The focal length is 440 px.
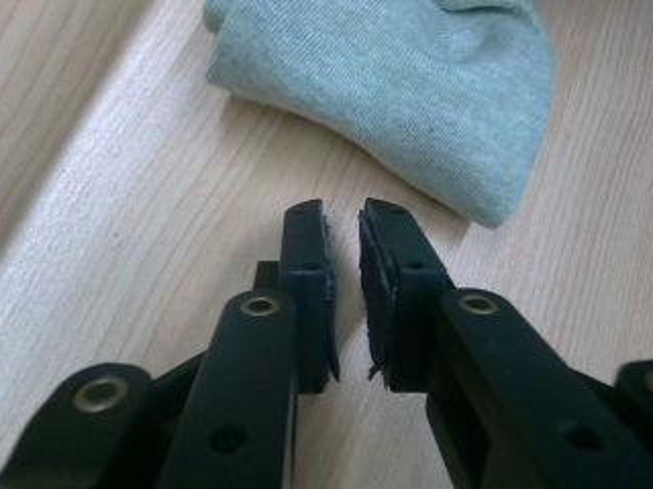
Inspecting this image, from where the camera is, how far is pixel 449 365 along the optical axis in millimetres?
73

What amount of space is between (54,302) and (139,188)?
3.2 cm

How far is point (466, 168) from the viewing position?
0.10m

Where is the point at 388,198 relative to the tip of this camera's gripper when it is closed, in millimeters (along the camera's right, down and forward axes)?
(10, -14, 7)

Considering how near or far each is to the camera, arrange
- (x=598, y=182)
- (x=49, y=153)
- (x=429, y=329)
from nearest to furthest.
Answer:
1. (x=429, y=329)
2. (x=49, y=153)
3. (x=598, y=182)

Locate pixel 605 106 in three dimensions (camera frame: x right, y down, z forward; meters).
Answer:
(0.087, -0.043, 0.141)

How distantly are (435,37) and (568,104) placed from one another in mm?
59

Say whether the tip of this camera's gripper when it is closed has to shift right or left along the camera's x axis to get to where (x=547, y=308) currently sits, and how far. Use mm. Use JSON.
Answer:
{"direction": "right", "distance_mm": 54}

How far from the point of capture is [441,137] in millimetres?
100

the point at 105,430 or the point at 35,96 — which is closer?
the point at 105,430

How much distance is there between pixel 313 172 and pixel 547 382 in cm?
7.6

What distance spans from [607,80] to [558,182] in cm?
4.2

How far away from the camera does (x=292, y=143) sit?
0.383 ft

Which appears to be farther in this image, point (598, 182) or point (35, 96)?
point (598, 182)

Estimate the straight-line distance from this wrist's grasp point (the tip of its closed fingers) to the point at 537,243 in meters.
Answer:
0.06

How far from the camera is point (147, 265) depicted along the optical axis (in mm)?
103

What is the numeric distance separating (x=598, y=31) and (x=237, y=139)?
125mm

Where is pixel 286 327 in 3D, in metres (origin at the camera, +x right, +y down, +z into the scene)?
(-0.006, 0.013, 0.068)

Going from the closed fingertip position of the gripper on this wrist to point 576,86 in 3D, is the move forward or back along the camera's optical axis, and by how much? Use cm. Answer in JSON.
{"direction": "forward", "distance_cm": 2.8}

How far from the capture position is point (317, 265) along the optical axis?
7.9 centimetres

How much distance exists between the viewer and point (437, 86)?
0.10 meters

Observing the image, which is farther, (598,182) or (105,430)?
(598,182)

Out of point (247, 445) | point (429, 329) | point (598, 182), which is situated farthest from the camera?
point (598, 182)

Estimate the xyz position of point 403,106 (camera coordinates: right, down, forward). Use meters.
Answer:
(0.017, -0.031, 0.099)

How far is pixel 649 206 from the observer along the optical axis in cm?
13.6

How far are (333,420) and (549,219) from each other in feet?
0.27

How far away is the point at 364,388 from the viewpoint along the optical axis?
10.7 cm
